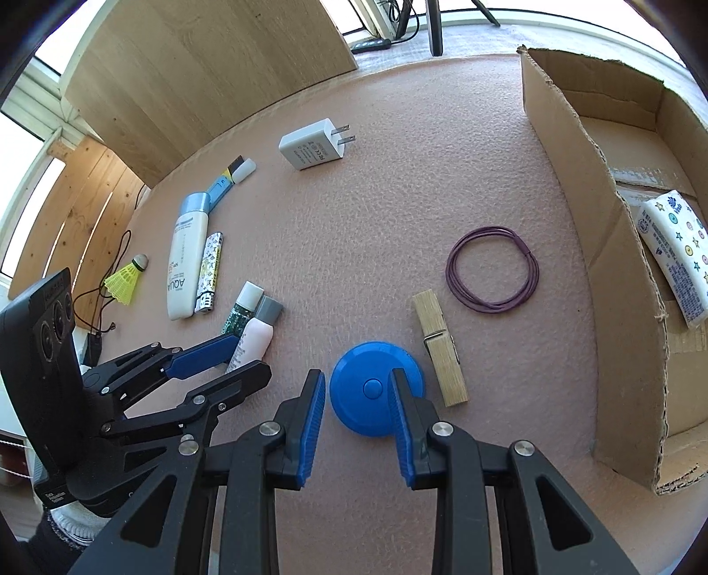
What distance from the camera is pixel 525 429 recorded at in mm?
106

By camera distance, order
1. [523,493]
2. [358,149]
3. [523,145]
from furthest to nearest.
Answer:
[358,149] > [523,145] > [523,493]

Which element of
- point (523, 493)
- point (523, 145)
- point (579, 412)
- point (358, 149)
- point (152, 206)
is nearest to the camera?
point (523, 493)

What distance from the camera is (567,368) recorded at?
10.5 cm

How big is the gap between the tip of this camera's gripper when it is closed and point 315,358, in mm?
45

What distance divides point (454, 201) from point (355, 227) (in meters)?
0.069

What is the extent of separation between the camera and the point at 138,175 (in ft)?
1.449

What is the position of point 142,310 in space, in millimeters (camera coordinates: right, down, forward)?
(-300, 5, 300)

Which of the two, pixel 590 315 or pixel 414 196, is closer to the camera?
pixel 590 315

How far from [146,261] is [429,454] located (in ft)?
1.474

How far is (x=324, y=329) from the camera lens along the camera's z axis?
6.63 inches

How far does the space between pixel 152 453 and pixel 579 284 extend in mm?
228

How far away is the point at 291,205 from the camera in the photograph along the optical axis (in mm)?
217

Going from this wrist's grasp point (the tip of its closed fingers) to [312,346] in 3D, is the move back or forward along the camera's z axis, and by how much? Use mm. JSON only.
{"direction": "forward", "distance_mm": 39}

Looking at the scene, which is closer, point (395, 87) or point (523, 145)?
point (523, 145)

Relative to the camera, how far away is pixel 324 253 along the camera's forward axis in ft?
0.609

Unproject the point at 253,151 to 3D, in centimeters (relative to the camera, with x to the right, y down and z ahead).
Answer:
(-13.0, -19.9, 28.9)

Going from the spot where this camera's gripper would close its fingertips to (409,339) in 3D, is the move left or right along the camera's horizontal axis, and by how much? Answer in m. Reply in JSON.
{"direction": "right", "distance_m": 0.028}

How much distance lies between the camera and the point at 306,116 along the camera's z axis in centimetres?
26.4

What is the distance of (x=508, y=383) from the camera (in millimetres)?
117

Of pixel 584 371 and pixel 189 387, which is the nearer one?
pixel 584 371

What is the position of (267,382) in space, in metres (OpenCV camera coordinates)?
(-0.054, 0.046, 0.158)

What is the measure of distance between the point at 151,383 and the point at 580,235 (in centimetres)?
28.0

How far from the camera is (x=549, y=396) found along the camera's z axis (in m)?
0.105

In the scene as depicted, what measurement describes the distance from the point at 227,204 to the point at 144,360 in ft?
0.637

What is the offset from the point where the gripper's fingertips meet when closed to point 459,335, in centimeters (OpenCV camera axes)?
(5.3, -2.2, 0.5)

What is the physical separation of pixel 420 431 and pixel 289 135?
0.241 meters
